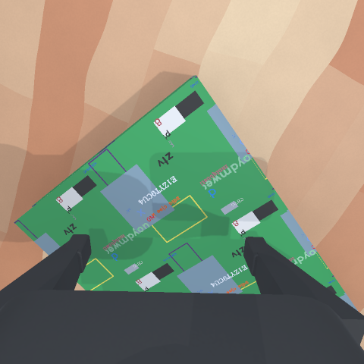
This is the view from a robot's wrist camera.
Question: How far does the book at (173, 207) lie from the point of view of this shot? Give it in millimetres. Answer in a sentence.
Answer: The distance from the camera to the book at (173, 207) comes out to 141 mm.

Question: Please report the distance between the lens and the point at (289, 82). Give it in millimetres. Answer in a sentence.
Answer: The picture puts the point at (289, 82) at a depth of 141 mm.

Question: Please tell me the depth of the point at (167, 236) as seen from the camera. Give it in millimetres. Answer in a sentence.
Answer: Seen from the camera, the point at (167, 236) lies at a depth of 147 mm.

Question: What's the z-distance of the point at (55, 48) from the camera? Give it in millimetres. Answer in a sentence.
Answer: The distance from the camera to the point at (55, 48) is 131 mm.

Question: Find the distance between the point at (82, 132) and the camera. Give it in millimetres. Answer in a sentence.
Answer: The point at (82, 132) is at a depth of 146 mm.

Question: Is the point at (217, 59) less than 300 mm away from where the picture was taken?
Answer: yes

